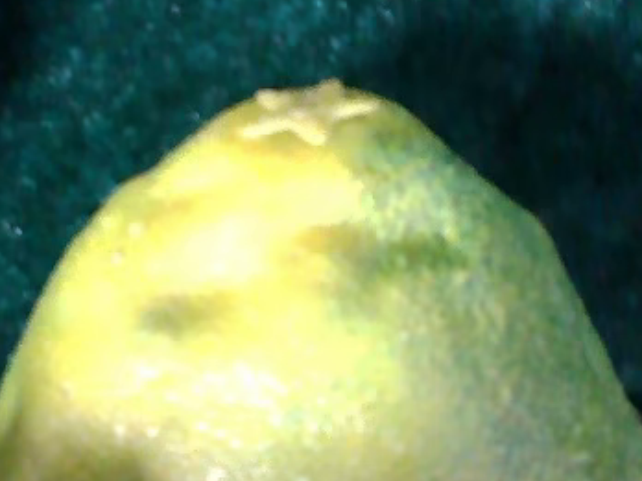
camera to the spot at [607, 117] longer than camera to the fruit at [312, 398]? yes
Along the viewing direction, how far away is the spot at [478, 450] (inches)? 3.4 inches
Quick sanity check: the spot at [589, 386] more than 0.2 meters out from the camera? no
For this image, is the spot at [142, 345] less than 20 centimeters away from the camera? yes
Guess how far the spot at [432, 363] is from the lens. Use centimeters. 8.7 centimeters
